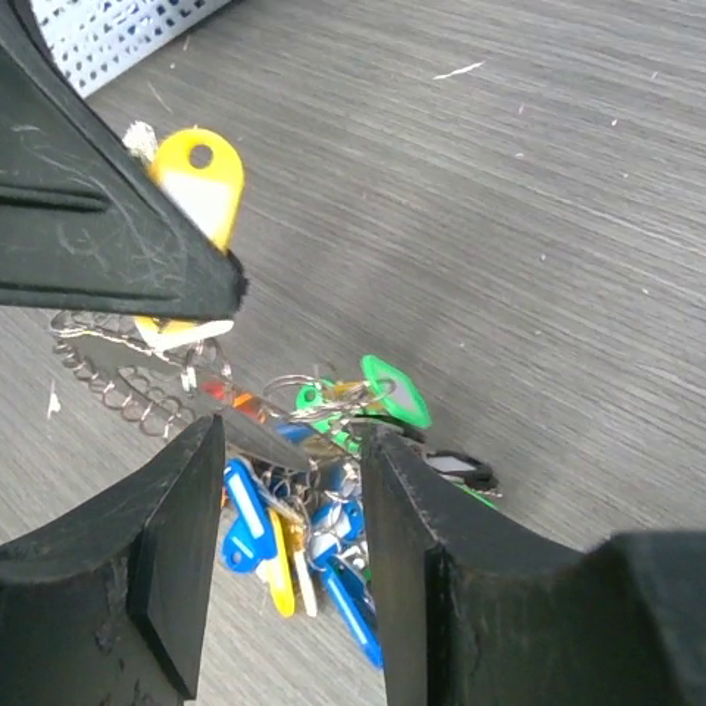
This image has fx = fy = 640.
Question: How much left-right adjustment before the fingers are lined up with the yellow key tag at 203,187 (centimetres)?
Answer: 2.0 cm left.

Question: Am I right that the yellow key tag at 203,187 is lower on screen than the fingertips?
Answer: No.

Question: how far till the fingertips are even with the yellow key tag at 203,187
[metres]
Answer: About 0.043 m.

